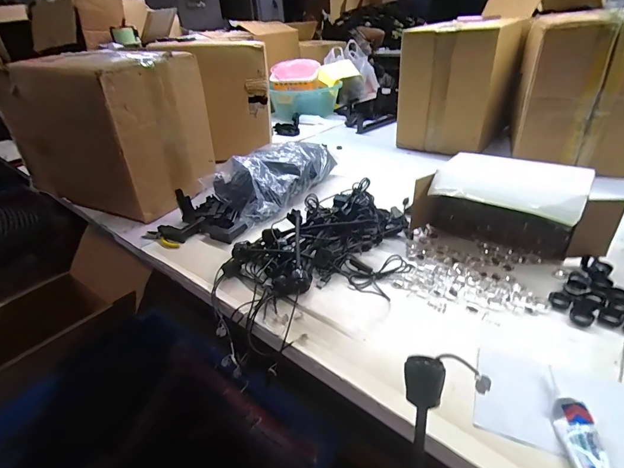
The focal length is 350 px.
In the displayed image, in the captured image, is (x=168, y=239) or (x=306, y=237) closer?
(x=306, y=237)

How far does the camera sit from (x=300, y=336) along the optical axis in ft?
1.663

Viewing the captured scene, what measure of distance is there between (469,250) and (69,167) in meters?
1.154

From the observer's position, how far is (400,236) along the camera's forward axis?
71.8 cm

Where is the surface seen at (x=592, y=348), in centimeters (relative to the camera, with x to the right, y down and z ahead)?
(36.1, 14.8, 45.1)

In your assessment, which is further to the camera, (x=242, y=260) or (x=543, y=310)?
(x=242, y=260)

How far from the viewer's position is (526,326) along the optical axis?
490mm

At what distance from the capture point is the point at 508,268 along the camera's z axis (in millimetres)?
607

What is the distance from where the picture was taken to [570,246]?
0.590 m

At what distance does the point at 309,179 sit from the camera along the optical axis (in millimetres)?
893

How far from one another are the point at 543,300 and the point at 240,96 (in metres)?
0.925

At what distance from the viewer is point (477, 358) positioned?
1.502 feet

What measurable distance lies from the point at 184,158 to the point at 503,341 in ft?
2.610

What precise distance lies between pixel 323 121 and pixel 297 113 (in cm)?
11.7

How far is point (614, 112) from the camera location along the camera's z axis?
0.811m

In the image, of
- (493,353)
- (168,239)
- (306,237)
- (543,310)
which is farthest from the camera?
(168,239)

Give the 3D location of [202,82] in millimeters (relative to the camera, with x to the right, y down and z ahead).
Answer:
(-291, -401, 923)

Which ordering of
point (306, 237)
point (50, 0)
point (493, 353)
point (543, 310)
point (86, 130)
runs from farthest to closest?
point (50, 0), point (86, 130), point (306, 237), point (543, 310), point (493, 353)

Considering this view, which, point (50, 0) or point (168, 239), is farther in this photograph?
point (50, 0)

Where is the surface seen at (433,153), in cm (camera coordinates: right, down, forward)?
(39.3, -26.2, 113.2)

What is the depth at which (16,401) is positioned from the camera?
720 millimetres

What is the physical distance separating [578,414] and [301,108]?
1.477 m

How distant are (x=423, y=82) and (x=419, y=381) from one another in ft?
3.279
